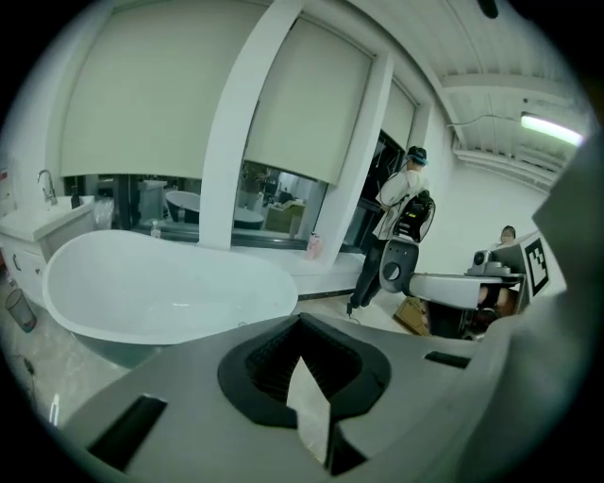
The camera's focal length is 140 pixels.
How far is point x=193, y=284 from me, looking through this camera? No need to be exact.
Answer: Close to 79cm.
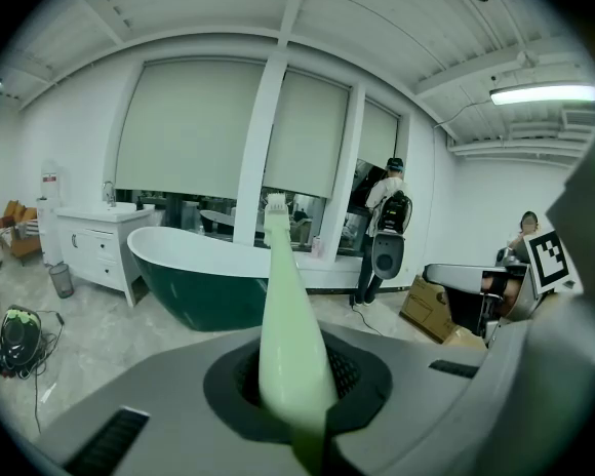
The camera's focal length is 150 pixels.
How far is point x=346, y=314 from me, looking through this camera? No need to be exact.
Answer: Close to 147cm.
